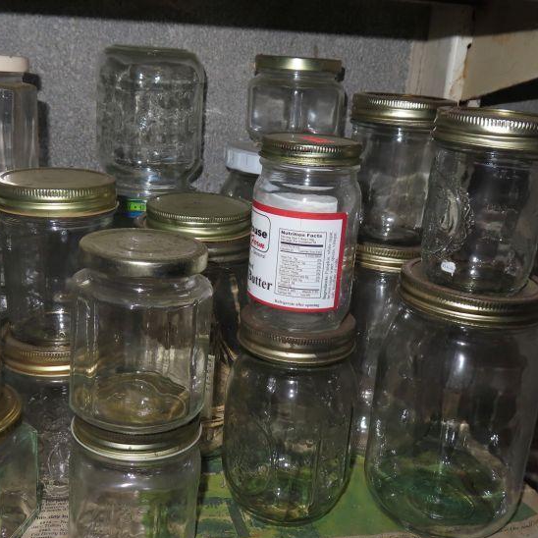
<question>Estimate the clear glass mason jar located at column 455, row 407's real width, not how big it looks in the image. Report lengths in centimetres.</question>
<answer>Roughly 9.7 cm.</answer>
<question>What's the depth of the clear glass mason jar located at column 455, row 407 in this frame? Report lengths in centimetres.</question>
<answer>Roughly 53.5 cm.</answer>
